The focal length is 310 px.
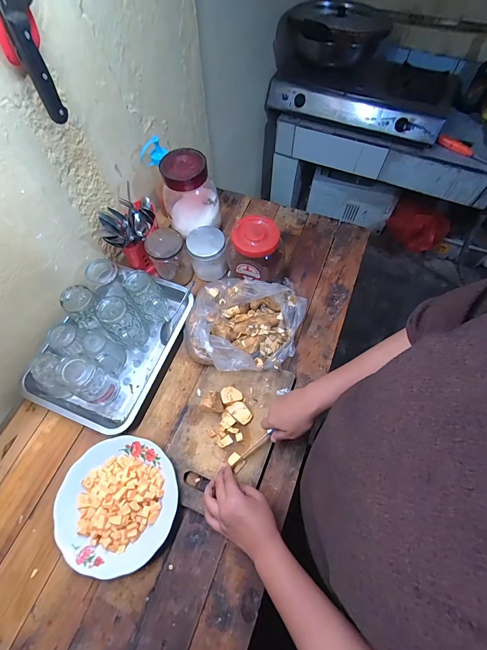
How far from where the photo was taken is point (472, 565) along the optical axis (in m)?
0.177

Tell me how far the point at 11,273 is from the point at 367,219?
1.666 metres

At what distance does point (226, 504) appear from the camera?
0.480m

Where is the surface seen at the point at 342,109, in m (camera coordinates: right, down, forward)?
(0.399, -0.869, 1.235)

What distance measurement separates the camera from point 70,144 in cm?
57.6

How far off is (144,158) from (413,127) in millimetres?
1037

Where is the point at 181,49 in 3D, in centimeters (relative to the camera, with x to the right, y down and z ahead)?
(-15.3, -67.7, 75.5)

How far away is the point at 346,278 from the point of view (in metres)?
0.762

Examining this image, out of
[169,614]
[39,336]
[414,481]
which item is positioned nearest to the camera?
[414,481]

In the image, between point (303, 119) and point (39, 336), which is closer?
point (39, 336)

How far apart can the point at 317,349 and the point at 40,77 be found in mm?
658

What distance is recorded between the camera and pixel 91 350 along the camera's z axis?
59.8cm

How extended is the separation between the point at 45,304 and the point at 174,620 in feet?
2.019

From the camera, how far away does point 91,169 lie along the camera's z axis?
63.9 centimetres

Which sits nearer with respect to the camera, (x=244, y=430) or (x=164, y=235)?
(x=244, y=430)

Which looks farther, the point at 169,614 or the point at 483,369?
the point at 169,614

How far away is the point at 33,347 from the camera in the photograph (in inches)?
25.86

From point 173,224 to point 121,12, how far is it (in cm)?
38.9

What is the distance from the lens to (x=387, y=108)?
115.3 cm

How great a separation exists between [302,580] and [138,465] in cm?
32.5

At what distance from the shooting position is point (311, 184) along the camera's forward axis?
162.8 cm

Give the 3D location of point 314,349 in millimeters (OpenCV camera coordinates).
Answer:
(159, 55, 686)

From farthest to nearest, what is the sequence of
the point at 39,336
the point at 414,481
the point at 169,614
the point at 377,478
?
the point at 39,336
the point at 169,614
the point at 377,478
the point at 414,481
